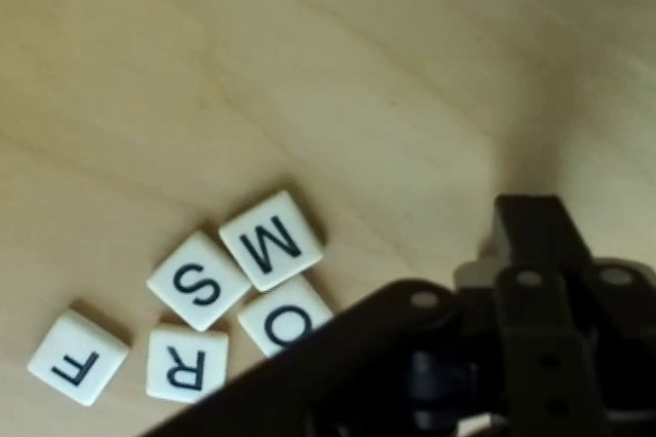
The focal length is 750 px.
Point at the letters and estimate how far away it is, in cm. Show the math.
Pixel: (201, 284)
Edge pixels: (171, 253), (226, 312)
Size in pixels = √((226 - 171)² + (312 - 253)²) = 81 px
Real size ≈ 1.9 cm
Depth = focal length × real size / size in pixels = 750 × 1.9 / 81 = 17.6 cm
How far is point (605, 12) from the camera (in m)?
0.161
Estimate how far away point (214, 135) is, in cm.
17.1
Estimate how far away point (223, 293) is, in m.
0.176
